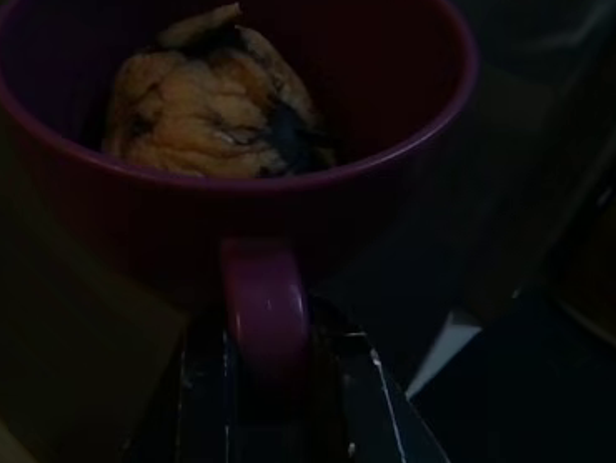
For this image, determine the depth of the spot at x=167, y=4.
0.158 m
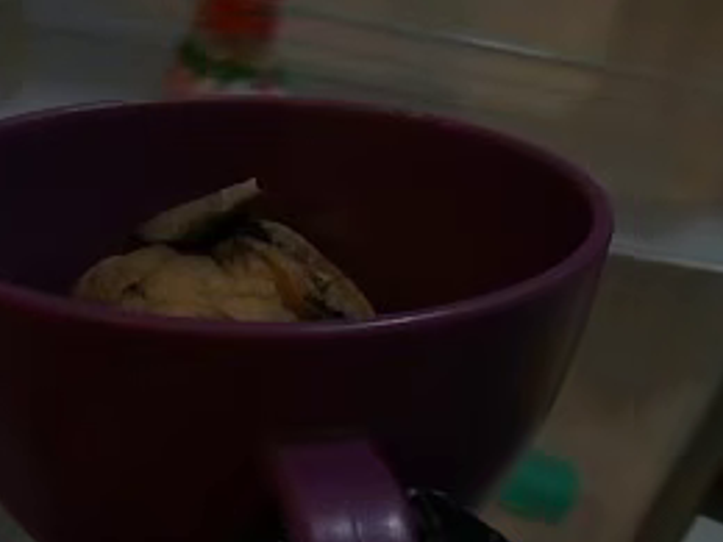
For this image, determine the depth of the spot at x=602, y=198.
0.141 m
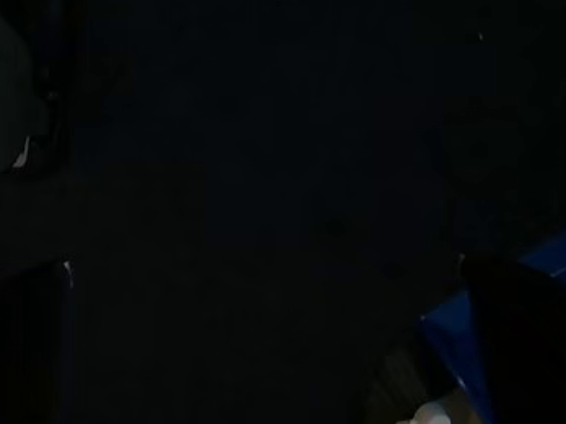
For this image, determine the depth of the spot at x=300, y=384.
0.683 m
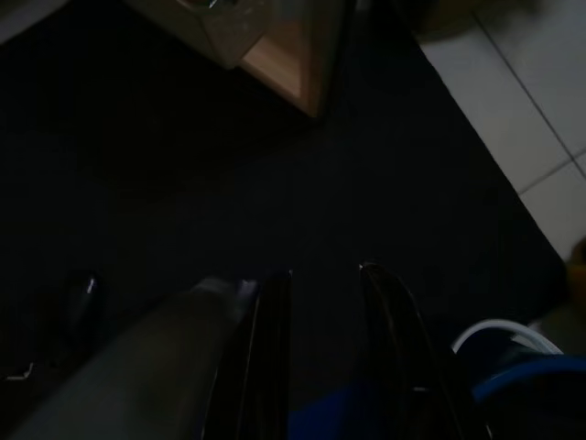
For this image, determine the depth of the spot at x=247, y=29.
0.322 m
